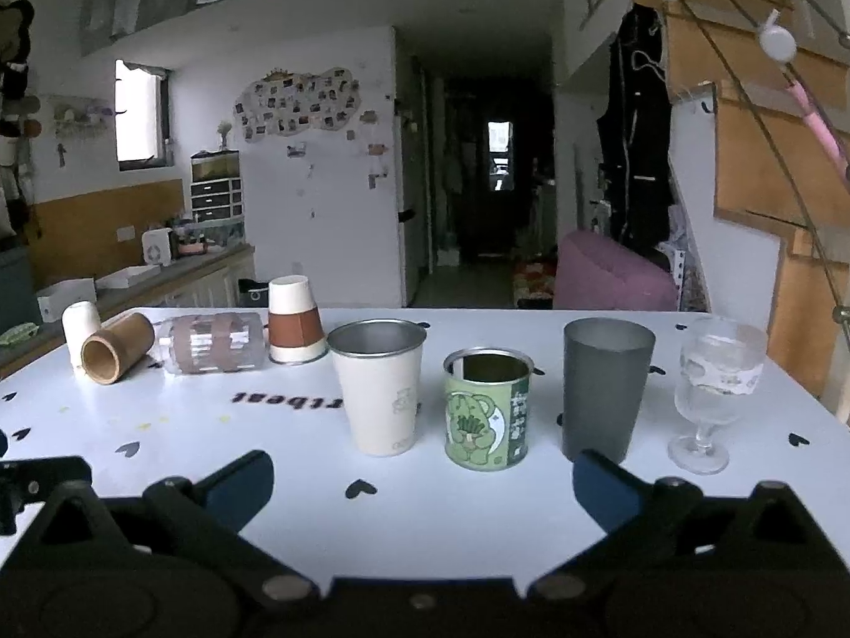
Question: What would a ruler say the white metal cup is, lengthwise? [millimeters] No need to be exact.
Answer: approximately 116 mm

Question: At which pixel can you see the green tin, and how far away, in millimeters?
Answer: x=487, y=409, 341 mm

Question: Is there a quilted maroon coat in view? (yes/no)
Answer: no

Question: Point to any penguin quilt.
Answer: not visible

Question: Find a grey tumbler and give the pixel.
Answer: x=605, y=390

